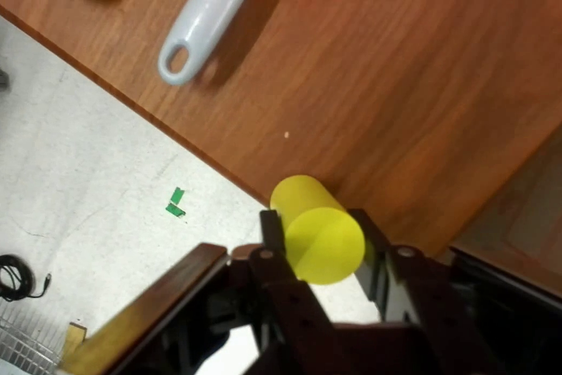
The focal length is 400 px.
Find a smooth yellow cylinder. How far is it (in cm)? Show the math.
Pixel: (324, 238)
Edge pixels: (284, 238), (351, 217)
Span in the image = √((351 − 284)² + (238 − 217)²) = 70 px
Physical span ≈ 2.5 cm
Depth = focal length × physical span / span in the image = 400 × 2.5 / 70 = 14.3 cm
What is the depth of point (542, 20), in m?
0.17
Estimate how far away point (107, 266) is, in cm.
102.8
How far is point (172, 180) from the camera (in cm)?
93.9
